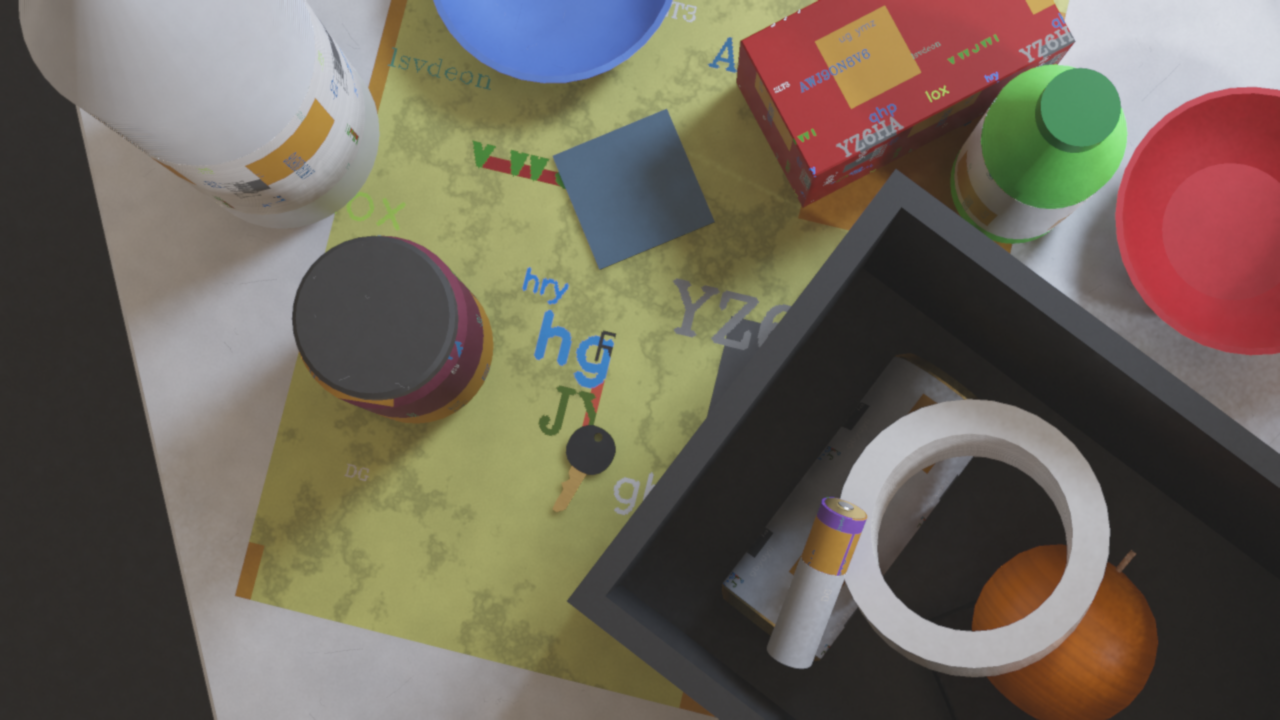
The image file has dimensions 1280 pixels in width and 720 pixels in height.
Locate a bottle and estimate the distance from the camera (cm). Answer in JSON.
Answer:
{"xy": [1039, 152], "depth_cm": 76.3}

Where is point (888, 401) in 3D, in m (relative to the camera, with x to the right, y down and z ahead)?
(0.106, 0.018, 0.843)

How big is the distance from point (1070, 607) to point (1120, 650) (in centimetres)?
6.0

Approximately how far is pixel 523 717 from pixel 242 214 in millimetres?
257

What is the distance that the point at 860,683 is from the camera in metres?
0.878

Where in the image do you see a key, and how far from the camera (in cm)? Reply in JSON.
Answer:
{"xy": [585, 460], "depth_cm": 89.0}

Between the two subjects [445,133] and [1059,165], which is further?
[445,133]

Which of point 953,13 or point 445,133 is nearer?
point 953,13

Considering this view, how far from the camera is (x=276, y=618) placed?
2.923 feet

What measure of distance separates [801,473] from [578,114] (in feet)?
0.635

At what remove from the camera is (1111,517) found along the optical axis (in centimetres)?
88.2

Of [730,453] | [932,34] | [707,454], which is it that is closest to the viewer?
[707,454]

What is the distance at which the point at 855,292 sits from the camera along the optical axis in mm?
894

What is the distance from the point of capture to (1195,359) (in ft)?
2.921

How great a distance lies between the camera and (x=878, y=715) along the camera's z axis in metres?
0.877

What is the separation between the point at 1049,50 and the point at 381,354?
0.305 m

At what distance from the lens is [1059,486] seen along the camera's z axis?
29.63 inches

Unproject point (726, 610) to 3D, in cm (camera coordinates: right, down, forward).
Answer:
(3.9, 11.2, 88.3)

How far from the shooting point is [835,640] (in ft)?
2.888
